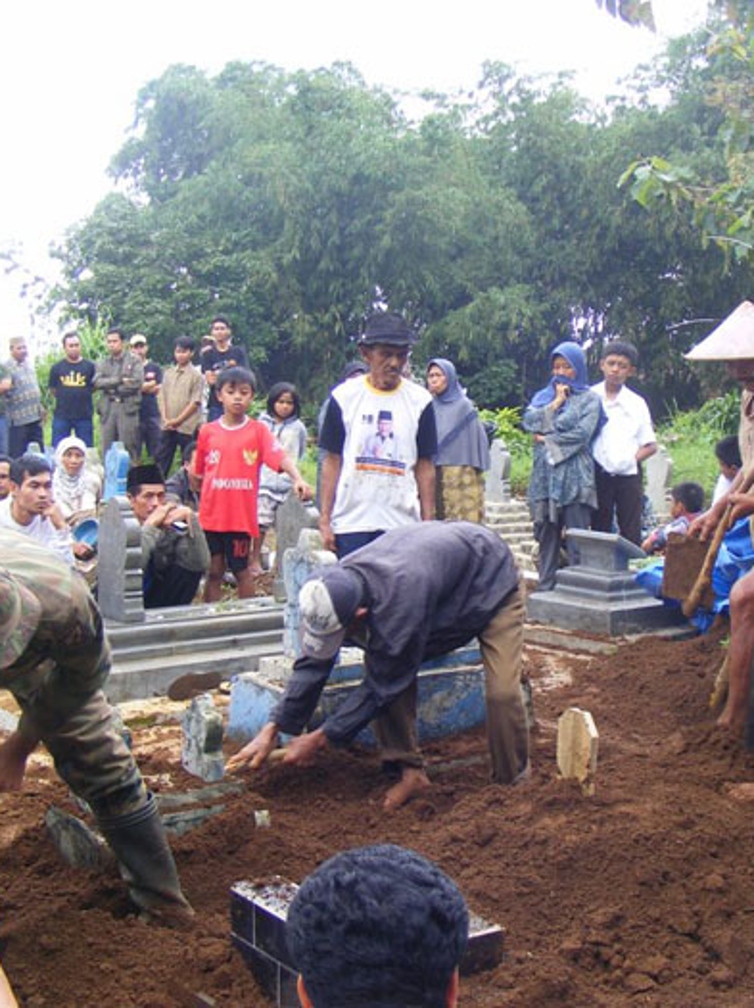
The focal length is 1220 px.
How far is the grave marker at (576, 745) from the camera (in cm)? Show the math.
Opposite edges: (588, 711), (583, 793)
Real size across the line of sight ≈ 30.5 cm
Size in the image = √((588 - 583)² + (793 - 711)²) = 82 px
Depth = focal length · real size / size in the image = 1220 · 30.5 / 82 = 453.8 cm
